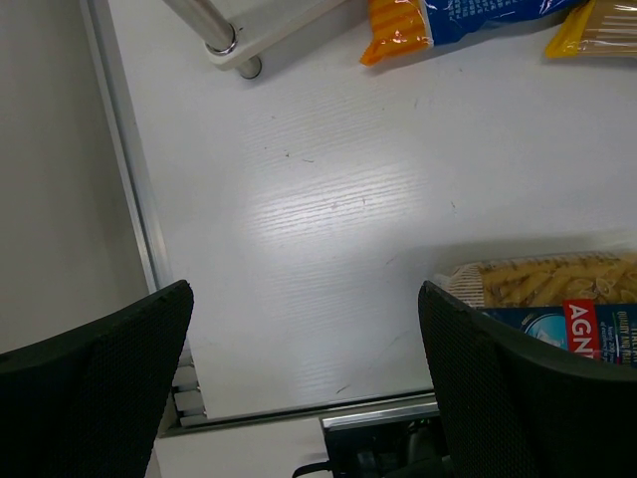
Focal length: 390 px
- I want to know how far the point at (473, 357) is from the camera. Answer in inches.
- 3.7 inches
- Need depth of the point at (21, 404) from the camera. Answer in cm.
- 6.2 centimetres
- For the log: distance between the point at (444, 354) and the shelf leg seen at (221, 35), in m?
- 0.304 metres
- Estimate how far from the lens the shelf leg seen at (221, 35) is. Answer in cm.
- 31.3 centimetres
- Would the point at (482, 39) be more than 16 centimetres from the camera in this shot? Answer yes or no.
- Yes
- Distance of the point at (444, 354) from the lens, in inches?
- 4.5 inches
